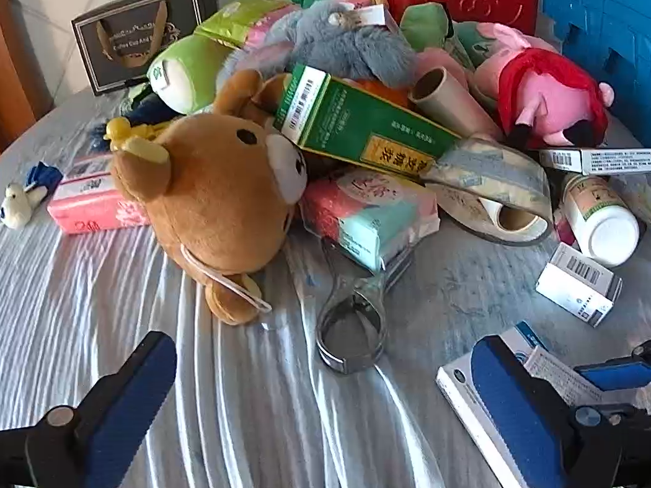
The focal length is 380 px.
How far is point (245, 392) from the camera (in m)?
0.228
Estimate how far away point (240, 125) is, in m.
0.246
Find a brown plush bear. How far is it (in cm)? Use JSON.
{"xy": [220, 183], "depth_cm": 21.9}
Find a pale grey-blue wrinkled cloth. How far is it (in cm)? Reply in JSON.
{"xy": [285, 486], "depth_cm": 17.6}
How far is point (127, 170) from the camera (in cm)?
19.1
